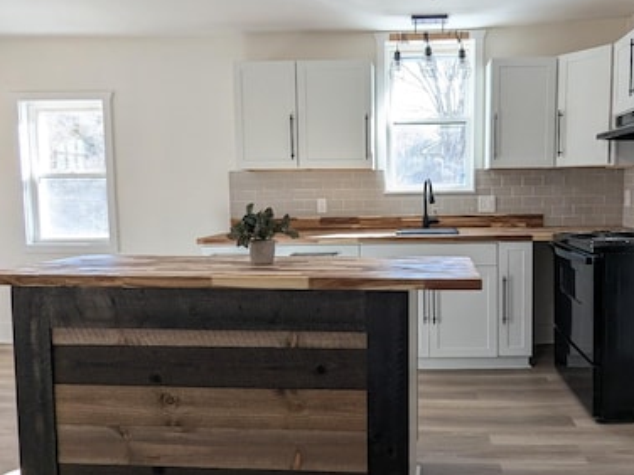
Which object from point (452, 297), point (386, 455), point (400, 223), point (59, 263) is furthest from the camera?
point (400, 223)

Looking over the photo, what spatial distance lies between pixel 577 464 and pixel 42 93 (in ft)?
15.5

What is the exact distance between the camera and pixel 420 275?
1697 mm

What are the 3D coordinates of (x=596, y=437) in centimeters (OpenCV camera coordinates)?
(139, 100, 252)

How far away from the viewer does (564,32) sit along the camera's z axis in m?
3.87

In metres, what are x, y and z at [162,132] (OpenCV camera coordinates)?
(-1.22, -0.85, 4.61)

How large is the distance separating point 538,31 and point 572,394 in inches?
106

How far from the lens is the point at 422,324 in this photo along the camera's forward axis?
11.8 feet

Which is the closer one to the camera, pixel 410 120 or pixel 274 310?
pixel 274 310

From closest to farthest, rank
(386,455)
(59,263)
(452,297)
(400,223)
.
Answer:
(386,455)
(59,263)
(452,297)
(400,223)

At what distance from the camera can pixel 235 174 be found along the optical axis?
4522 millimetres

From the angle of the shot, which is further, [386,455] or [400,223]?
[400,223]

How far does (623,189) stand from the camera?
3866 millimetres

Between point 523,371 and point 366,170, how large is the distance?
191 cm

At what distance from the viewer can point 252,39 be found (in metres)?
4.39

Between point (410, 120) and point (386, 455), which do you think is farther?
point (410, 120)

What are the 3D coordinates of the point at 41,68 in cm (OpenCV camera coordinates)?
(-219, -138, 478)

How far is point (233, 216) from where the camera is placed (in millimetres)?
4547

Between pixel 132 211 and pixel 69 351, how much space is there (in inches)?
111

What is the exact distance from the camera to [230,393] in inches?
74.7

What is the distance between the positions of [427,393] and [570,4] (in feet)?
9.12

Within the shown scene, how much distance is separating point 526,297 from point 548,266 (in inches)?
25.6

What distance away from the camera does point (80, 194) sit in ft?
15.9
